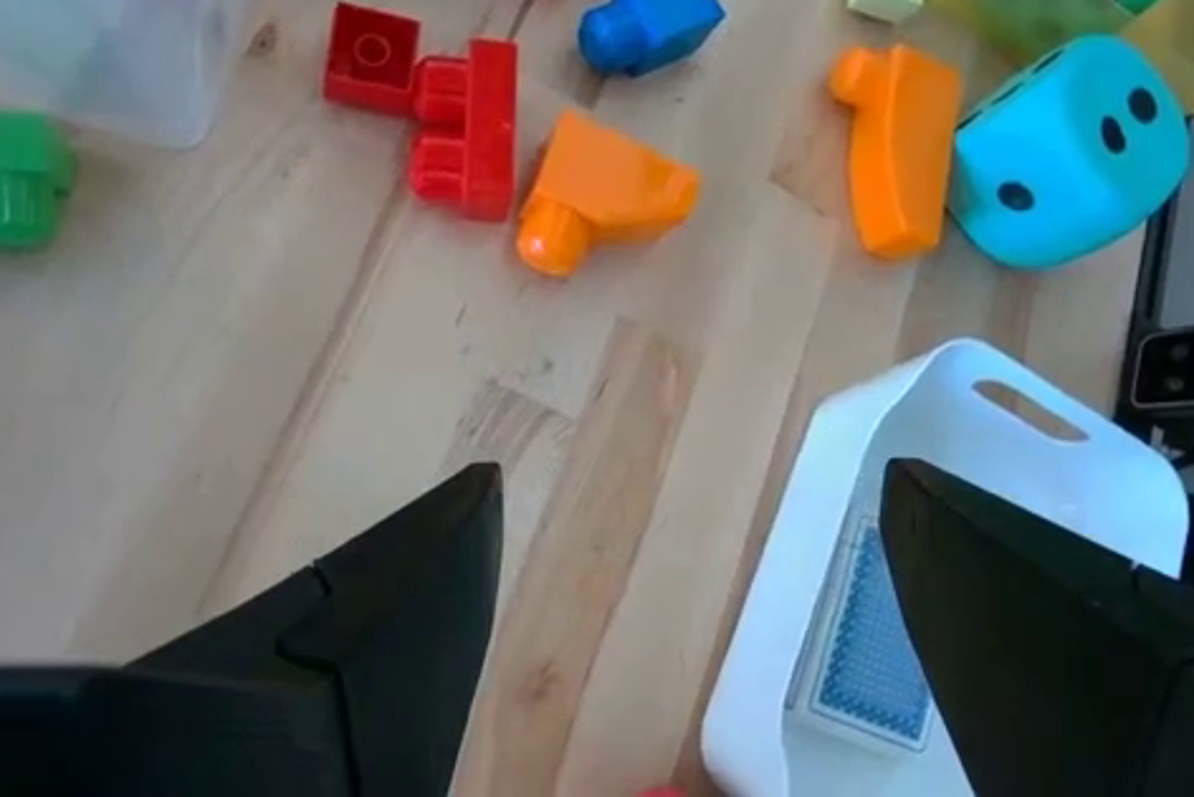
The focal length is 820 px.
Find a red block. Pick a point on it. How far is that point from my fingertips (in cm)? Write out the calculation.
Where the fingertips would meet: pixel (699, 492), depth ≈ 11.0 cm
Red block: pixel (373, 36), depth ≈ 30.8 cm
Forward = object depth − fingertip depth = 30.8 − 11.0 = 19.8 cm
Right of the fingertips ≈ -10.5 cm
Down from the fingertips ≈ -13.7 cm
Straight-line distance = √(forward² + right² + down²) = √(19.8² + (-10.5)² + (-13.7)²) = 26.3 cm
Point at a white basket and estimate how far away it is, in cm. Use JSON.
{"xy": [1091, 481], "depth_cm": 35.5}
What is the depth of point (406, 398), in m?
0.31
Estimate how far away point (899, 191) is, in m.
0.37
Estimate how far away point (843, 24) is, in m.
0.42
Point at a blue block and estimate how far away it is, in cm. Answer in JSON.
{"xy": [648, 29], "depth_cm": 34.1}
